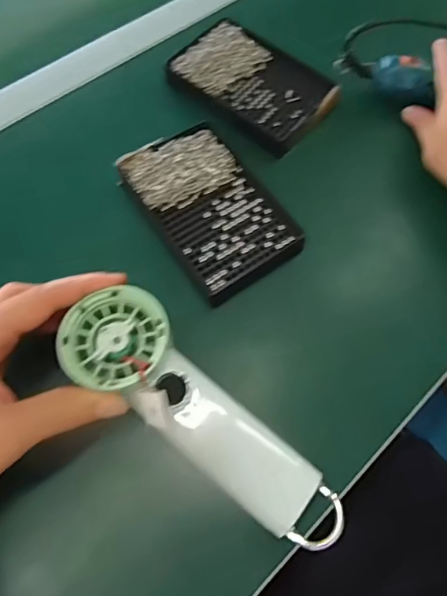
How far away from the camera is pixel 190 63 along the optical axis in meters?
0.434

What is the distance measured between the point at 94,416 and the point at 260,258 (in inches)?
6.33

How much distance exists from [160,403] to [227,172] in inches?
7.81

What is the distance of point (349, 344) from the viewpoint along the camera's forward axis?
576 mm

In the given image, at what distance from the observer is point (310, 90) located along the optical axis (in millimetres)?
429

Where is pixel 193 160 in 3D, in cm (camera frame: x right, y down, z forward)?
(-2.4, -11.2, 39.2)

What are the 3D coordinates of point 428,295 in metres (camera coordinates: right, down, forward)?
(0.219, -0.003, 0.515)

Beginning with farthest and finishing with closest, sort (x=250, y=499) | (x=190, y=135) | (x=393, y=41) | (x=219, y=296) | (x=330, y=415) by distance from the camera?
(x=330, y=415) → (x=393, y=41) → (x=190, y=135) → (x=219, y=296) → (x=250, y=499)

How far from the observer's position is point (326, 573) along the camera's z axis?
0.526m

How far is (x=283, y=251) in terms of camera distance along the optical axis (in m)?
0.371

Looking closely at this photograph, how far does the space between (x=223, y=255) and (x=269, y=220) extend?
4.8 centimetres

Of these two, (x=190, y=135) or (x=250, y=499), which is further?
(x=190, y=135)

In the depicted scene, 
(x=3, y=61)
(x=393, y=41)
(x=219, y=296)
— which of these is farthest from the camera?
(x=3, y=61)

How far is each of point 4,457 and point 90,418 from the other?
0.045m

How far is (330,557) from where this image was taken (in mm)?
529

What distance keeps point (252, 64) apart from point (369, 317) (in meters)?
0.305

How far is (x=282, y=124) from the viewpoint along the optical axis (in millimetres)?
418

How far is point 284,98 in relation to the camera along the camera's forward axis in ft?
1.400

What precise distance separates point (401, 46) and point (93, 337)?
16.76 inches

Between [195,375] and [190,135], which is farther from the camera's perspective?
[190,135]

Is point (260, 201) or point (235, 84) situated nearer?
point (260, 201)

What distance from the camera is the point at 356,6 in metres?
0.675

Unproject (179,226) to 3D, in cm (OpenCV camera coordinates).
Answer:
(-3.4, -5.6, 37.9)
